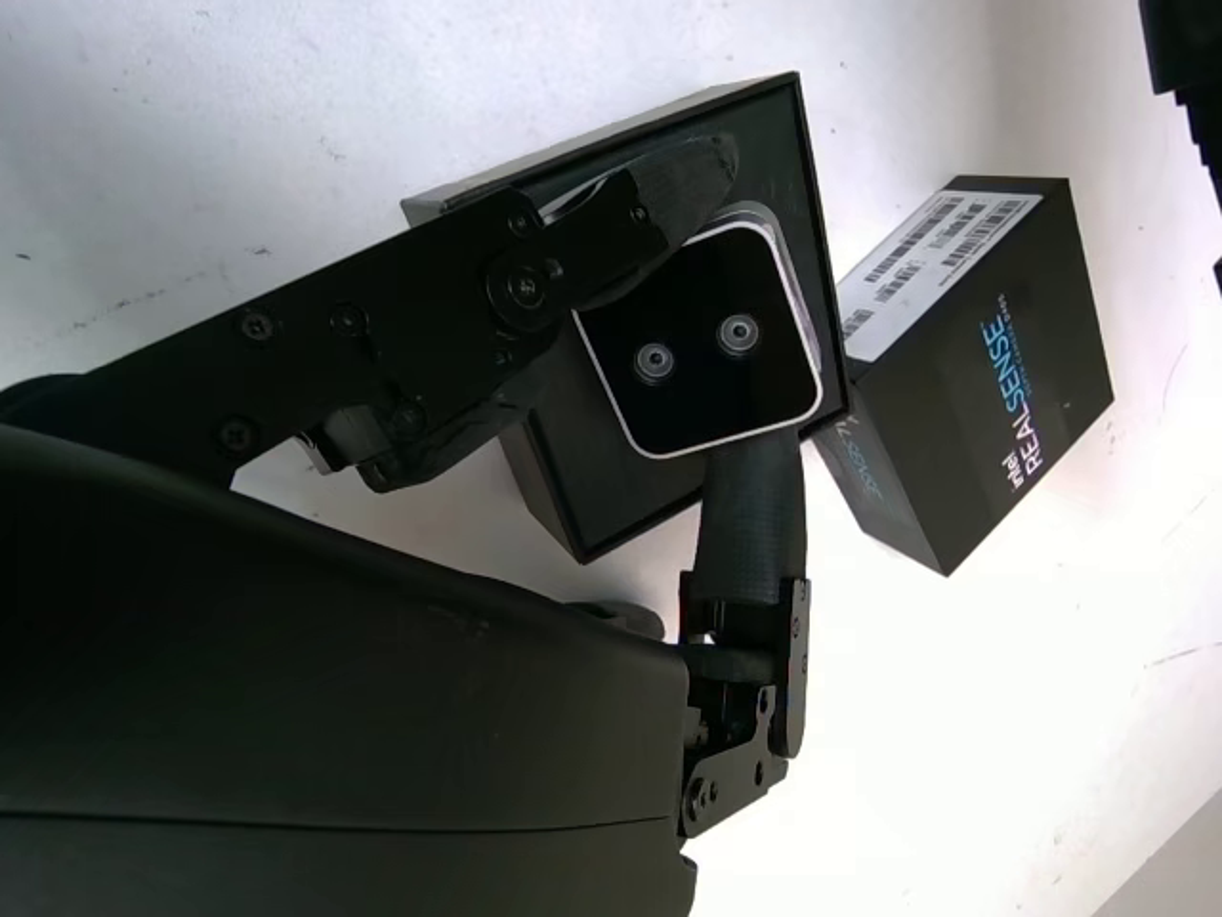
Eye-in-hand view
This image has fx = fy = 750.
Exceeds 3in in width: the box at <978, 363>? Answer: yes
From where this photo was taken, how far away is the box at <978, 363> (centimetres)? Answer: roughly 22.3cm
